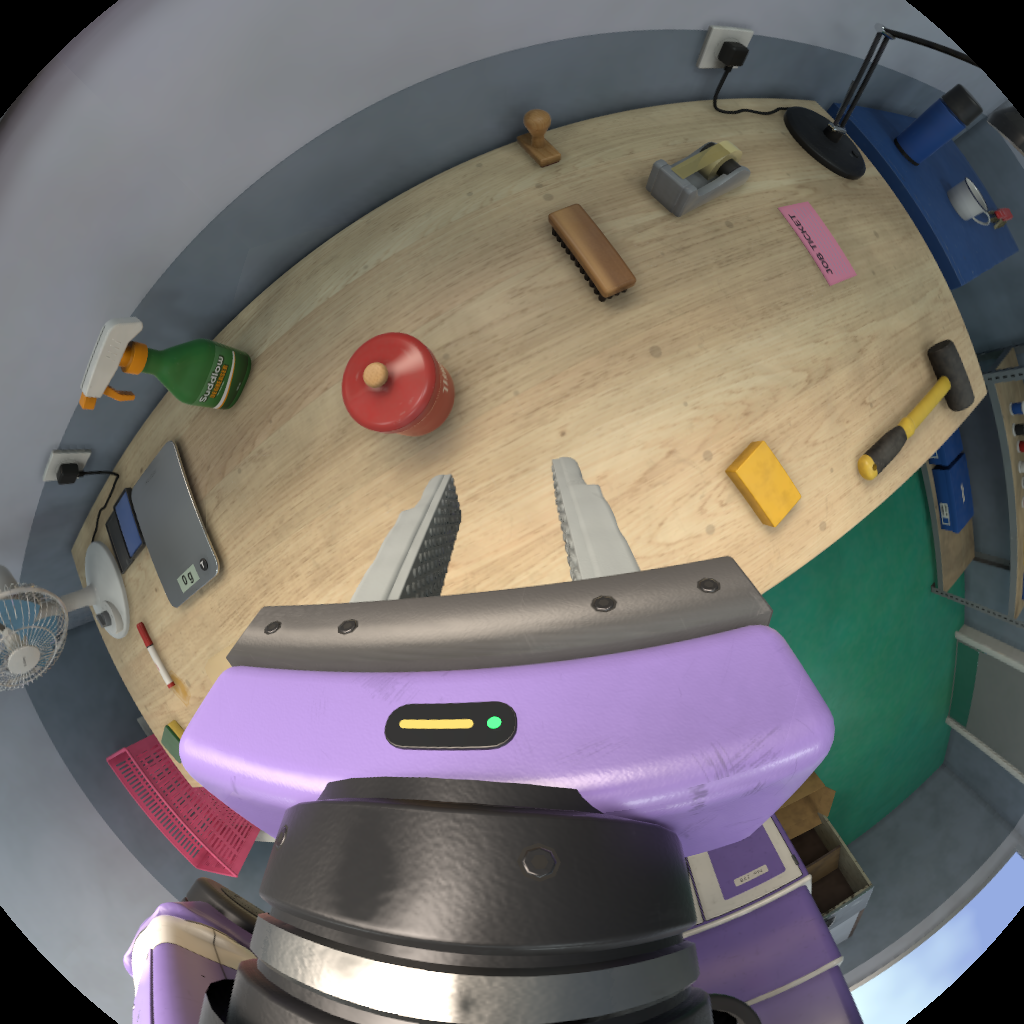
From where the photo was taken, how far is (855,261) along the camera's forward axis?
0.315m

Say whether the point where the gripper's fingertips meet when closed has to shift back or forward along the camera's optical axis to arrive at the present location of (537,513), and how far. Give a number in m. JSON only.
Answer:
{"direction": "forward", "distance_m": 0.210}

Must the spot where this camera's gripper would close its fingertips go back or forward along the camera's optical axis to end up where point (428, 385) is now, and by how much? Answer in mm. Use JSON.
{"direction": "forward", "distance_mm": 119}

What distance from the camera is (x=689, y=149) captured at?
0.322m

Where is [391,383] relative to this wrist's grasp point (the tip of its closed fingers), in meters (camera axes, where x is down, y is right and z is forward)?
(-0.096, -0.097, 0.115)

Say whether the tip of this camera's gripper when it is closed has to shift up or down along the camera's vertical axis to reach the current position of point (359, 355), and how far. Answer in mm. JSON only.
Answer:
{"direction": "up", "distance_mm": 126}

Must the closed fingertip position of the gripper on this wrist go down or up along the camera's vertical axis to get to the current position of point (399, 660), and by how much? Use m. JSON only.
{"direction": "down", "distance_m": 0.036}

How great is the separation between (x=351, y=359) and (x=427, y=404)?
8.5 cm

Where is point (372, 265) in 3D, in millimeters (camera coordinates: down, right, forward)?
(-294, -166, 379)

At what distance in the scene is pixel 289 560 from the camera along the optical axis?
0.427 metres

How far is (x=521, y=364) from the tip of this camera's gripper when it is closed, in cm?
24.0

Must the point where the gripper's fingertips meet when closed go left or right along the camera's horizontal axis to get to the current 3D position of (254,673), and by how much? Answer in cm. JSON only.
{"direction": "left", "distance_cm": 4.7}

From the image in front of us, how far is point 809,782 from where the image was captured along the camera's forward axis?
1.152 m

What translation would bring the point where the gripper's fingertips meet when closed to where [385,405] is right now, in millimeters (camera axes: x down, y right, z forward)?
(-78, -102, 119)

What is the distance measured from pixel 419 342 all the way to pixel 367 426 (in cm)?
8.5

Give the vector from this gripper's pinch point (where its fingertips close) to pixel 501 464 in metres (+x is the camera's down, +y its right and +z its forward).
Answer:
(-0.037, -0.007, 0.207)

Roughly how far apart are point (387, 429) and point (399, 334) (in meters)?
0.084

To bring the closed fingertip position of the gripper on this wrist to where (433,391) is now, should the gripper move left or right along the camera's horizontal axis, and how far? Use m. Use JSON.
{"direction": "left", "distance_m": 0.062}

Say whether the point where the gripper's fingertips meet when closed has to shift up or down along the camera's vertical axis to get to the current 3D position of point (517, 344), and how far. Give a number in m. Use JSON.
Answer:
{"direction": "up", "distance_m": 0.162}

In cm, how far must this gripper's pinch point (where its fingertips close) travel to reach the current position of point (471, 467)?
21.6
